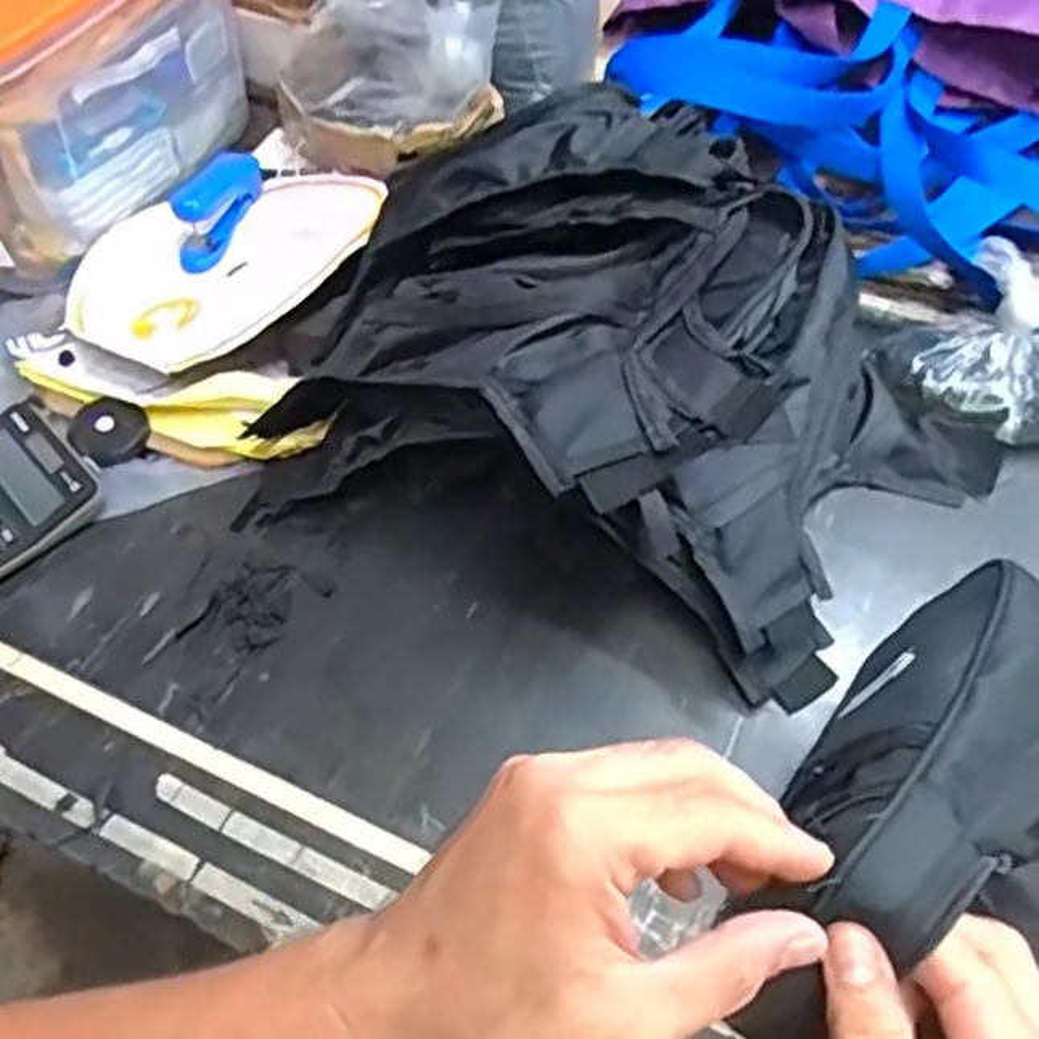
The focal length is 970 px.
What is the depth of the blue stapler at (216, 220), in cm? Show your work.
Edges: (252, 155), (182, 268)
True size ~ 10.0 cm
Size in the image = sqrt((252 - 182)**2 + (268 - 155)**2) = 133 px
Distance from the camera = focal length * true size / size in the image = 970 * 10.0 / 133 = 72.9 cm
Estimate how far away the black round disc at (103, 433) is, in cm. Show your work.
Edges: (67, 432), (150, 432)
True size ~ 5.5 cm
Size in the image = 150 - 67 = 83 px
Distance from the camera = focal length * true size / size in the image = 970 * 5.5 / 83 = 64.3 cm
